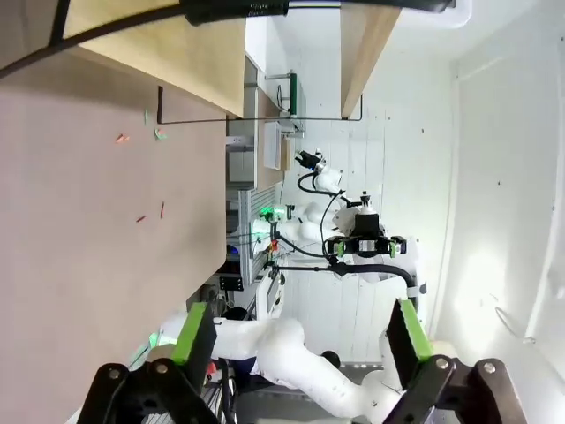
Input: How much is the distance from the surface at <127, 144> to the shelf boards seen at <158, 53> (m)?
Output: About 0.260m
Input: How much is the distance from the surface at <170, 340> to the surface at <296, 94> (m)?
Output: About 1.578m
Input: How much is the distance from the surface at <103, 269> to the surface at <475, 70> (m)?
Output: About 3.396m
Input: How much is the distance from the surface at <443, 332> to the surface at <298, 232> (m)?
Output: About 2.744m
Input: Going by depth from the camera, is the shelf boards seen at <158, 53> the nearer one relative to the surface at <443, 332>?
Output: Yes
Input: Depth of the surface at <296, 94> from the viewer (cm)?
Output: About 186.8cm
